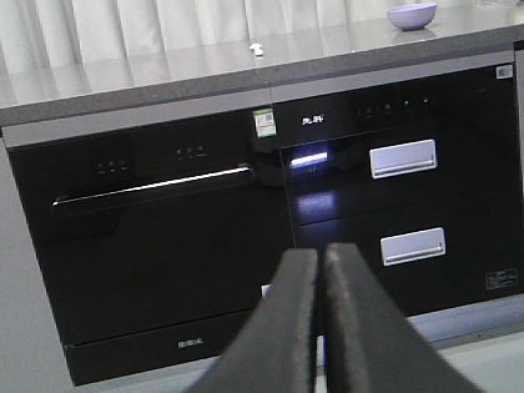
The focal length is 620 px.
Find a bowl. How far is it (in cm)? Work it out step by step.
Pixel: (414, 15)
Edge pixels: (390, 19), (434, 14)
Size in pixels = sqrt((434 - 390)^2 + (19 - 14)^2) = 44 px
Actual size ≈ 11.3 cm
Distance from the camera = focal length * actual size / size in pixels = 620 * 11.3 / 44 = 159.2 cm
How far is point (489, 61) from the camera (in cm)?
145.6
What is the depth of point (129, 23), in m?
1.918
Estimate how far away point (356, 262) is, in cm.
10.8
